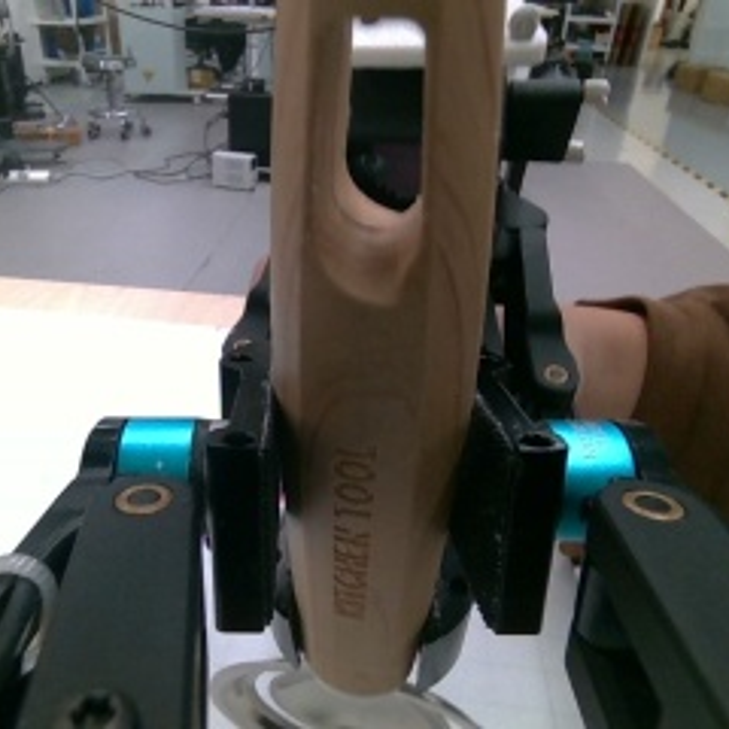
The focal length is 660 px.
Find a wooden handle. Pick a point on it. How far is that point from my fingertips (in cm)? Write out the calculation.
Where the fingertips would meet: at (351, 408), depth ≈ 11.4 cm
Wooden handle: at (378, 268), depth ≈ 7.5 cm
Forward = object depth - fingertip depth = 7.5 - 11.4 = -3.9 cm
Right of the fingertips ≈ 0.0 cm
Down from the fingertips ≈ -1.8 cm
Total distance = √(forward² + right² + down²) = √((-3.9)² + 0.0² + (-1.8)²) = 4.3 cm
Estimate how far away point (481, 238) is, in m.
0.073
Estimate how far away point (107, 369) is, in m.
0.514
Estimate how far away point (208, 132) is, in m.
3.721
